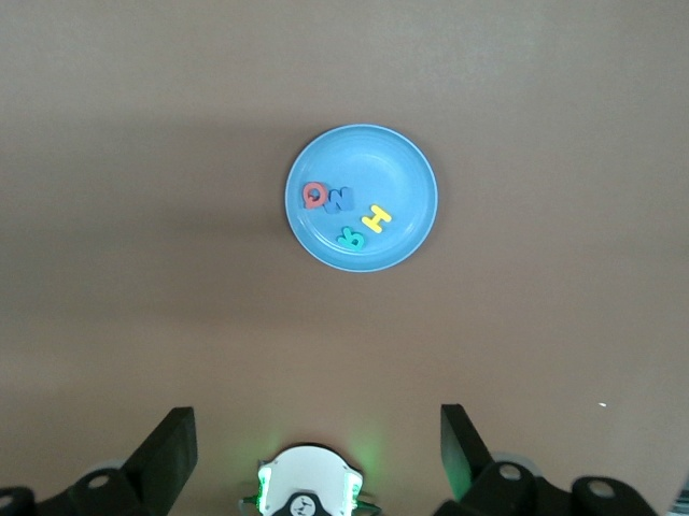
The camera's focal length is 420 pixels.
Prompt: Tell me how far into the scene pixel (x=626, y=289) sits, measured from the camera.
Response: Approximately 599 mm.

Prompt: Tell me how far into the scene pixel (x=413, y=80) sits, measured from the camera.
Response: Approximately 504 mm.

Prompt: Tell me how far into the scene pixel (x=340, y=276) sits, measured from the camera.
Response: Approximately 608 mm.

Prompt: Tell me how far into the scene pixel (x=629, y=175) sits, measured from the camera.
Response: Approximately 537 mm.

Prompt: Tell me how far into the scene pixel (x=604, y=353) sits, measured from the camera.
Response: Approximately 641 mm.

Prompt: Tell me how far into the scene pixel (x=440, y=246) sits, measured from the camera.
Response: Approximately 584 mm.

